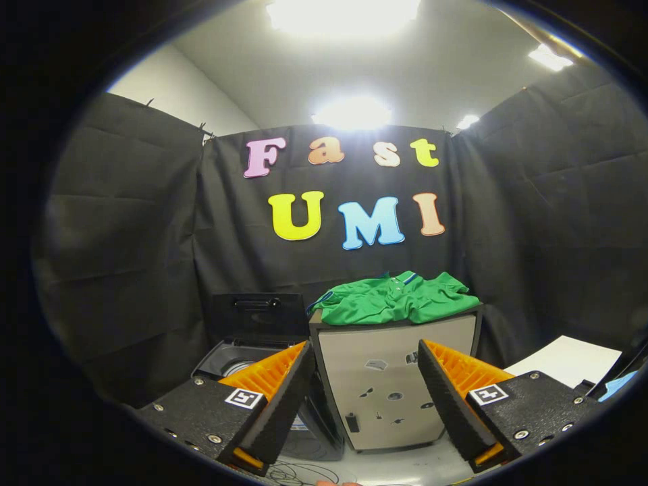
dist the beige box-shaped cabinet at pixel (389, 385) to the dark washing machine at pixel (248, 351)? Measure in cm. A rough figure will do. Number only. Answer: 53
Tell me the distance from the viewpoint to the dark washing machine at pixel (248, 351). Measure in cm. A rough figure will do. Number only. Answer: 70
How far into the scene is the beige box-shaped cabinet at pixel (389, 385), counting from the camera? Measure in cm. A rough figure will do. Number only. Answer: 43
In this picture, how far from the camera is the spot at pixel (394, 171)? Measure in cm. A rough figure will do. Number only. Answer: 134
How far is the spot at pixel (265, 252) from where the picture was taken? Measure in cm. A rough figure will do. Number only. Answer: 127
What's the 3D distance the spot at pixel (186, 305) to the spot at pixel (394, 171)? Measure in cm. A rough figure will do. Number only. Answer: 155
